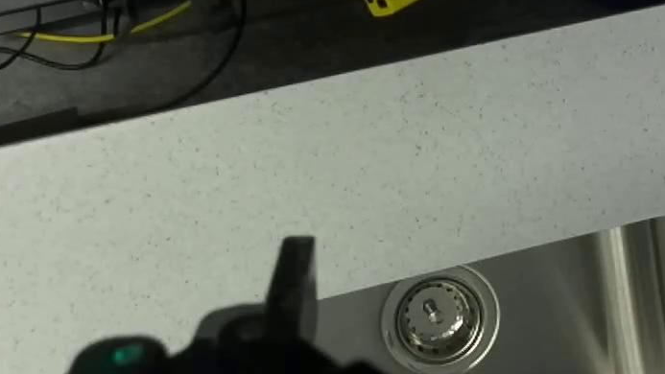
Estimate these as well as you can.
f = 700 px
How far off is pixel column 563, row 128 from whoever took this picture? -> 495 millimeters.
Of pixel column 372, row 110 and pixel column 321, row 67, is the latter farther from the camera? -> Yep.
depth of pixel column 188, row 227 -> 485 millimeters.
